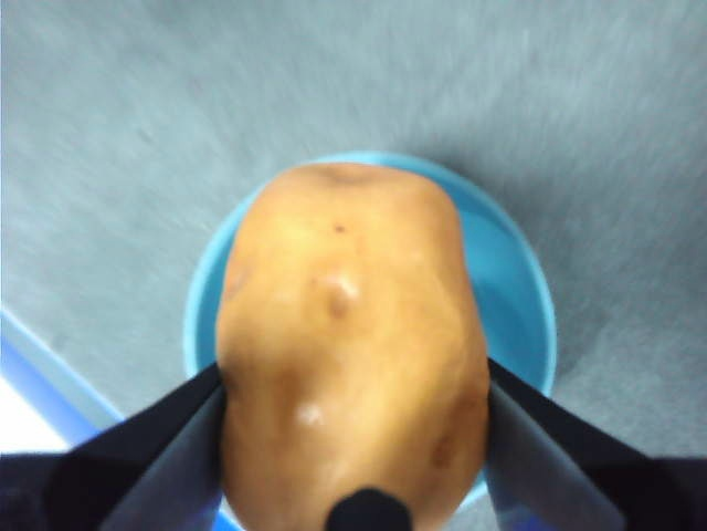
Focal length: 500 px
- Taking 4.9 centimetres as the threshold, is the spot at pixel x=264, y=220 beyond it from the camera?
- yes
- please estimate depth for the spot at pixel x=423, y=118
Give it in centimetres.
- I'd say 22.1 centimetres.
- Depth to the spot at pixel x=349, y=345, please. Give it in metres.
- Roughly 0.087 metres from the viewpoint.
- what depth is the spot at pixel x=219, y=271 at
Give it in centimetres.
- 17.9 centimetres or so.
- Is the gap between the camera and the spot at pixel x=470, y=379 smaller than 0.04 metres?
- no
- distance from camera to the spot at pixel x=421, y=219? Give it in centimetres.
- It's roughly 10.0 centimetres from the lens.
